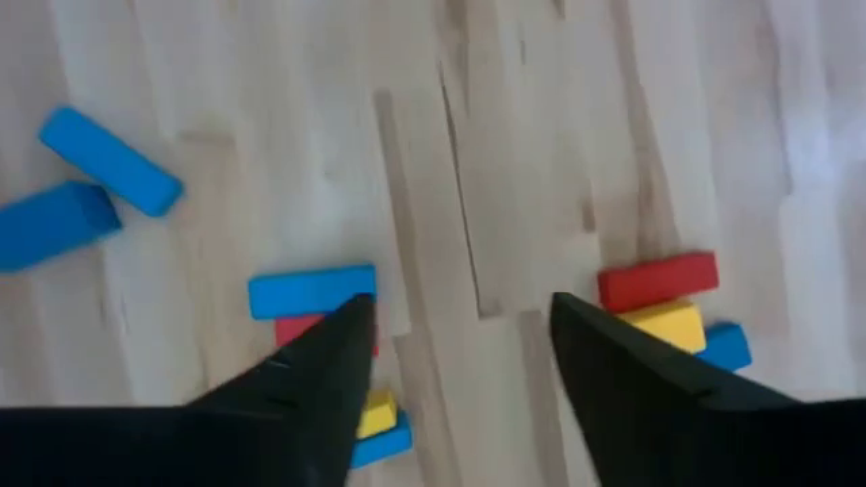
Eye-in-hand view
What planar move lines the claw up with the yellow block @ (380,407), no forward motion? Answer in centimetres.
left by 4.1 / down by 13.0
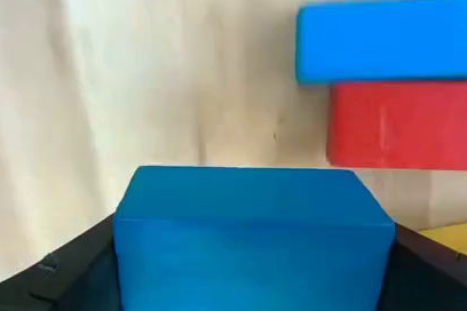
What planar move lines the claw up with the red block @ (408,125), no forward motion? Answer in centimetres.
right by 5.8 / up by 2.2
